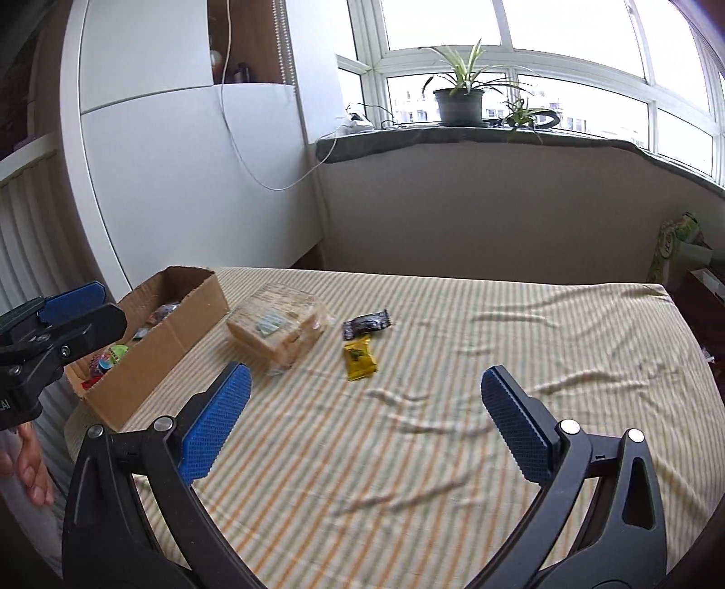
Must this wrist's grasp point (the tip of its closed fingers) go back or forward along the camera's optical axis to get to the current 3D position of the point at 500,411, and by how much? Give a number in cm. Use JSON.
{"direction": "back", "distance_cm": 4.5}

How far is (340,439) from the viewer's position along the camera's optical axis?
7.52 inches

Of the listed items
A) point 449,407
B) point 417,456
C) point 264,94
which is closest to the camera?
point 417,456

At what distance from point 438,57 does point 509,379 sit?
1515 mm

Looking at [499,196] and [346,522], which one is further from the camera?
[499,196]

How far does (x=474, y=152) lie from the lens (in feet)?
1.94

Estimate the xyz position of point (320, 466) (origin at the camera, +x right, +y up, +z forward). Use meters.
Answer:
(-0.032, -0.131, 0.171)

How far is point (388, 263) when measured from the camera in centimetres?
85.7

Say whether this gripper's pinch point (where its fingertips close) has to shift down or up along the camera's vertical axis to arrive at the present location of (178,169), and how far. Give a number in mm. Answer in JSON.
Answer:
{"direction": "up", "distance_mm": 254}

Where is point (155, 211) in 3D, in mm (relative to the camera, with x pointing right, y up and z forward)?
(-363, 130, 374)

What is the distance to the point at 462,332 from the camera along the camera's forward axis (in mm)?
272

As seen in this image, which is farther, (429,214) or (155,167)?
(429,214)

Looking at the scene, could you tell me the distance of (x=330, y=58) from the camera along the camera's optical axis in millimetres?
766

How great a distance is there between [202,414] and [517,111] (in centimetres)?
71.8

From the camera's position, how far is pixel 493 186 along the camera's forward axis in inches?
24.15

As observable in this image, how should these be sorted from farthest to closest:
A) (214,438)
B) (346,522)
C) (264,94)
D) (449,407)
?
1. (264,94)
2. (449,407)
3. (346,522)
4. (214,438)

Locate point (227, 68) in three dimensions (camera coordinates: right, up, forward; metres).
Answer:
(-0.409, 0.656, 0.571)

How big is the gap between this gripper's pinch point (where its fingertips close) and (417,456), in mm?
101

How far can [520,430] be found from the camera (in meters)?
0.07

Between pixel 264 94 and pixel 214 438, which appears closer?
pixel 214 438

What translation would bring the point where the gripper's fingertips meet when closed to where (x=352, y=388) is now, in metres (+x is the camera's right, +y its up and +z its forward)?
(-0.011, -0.054, 0.106)

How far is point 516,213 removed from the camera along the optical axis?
622 mm

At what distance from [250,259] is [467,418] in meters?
0.58

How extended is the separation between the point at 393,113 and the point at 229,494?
157.6 centimetres

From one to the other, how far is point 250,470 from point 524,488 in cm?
19.9

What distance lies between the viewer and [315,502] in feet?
0.48

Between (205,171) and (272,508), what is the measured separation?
0.56 metres
